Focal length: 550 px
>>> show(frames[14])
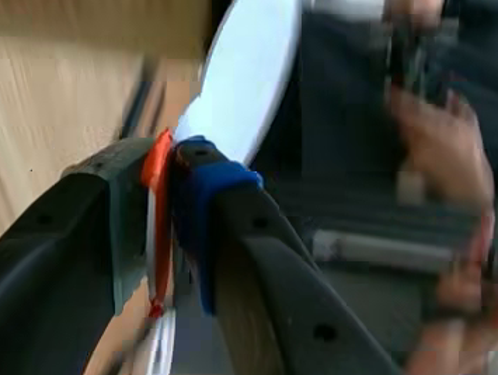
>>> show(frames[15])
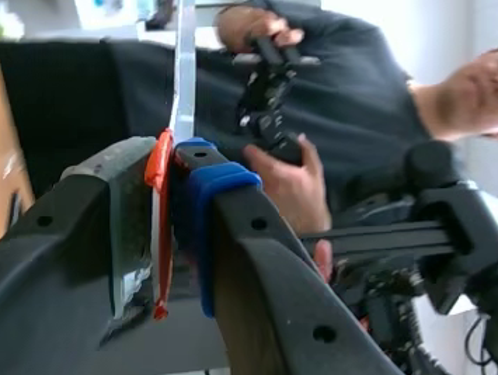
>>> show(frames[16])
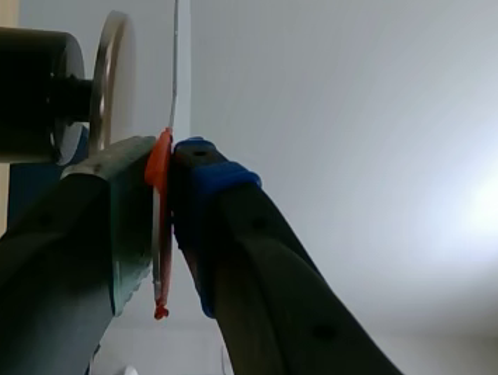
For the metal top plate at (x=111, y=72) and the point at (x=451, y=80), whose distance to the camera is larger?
the point at (x=451, y=80)
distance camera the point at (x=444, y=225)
about 72.7 inches
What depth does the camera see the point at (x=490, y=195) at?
about 66.7 inches
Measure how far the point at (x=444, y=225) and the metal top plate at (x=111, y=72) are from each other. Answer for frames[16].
about 72.9 inches
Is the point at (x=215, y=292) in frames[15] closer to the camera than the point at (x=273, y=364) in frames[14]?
no
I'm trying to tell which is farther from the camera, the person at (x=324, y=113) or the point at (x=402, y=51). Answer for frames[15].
the point at (x=402, y=51)
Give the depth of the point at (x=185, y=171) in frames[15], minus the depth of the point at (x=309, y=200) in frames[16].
-62.8 inches
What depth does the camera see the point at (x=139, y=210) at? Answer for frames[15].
about 4.2 inches
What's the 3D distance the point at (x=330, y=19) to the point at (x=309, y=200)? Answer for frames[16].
about 27.8 inches
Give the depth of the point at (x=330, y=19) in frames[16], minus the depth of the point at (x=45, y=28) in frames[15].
-42.1 inches
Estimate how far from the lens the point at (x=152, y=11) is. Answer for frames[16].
about 41.7 inches
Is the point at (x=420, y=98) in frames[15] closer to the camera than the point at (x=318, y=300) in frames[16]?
no
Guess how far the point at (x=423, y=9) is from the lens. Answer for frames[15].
about 99.2 inches
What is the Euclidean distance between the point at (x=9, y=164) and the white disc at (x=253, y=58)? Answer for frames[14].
about 5.4 inches
